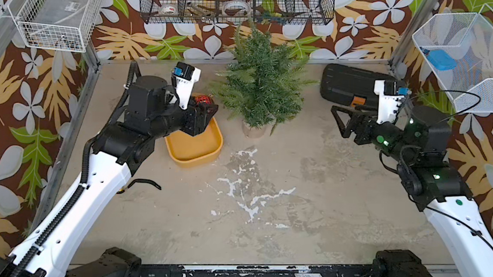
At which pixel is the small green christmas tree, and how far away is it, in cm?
(257, 67), 78.0 cm
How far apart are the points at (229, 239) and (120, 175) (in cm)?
45.2
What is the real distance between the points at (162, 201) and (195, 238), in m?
0.141
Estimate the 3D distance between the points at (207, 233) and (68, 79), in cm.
69.8
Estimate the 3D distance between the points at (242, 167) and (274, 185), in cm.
10.8
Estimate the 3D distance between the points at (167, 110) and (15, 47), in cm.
49.3
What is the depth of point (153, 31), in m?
1.167
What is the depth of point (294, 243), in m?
0.821
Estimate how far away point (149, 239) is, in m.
0.827
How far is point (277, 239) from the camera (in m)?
0.829
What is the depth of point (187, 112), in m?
0.652
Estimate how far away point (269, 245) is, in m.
0.817
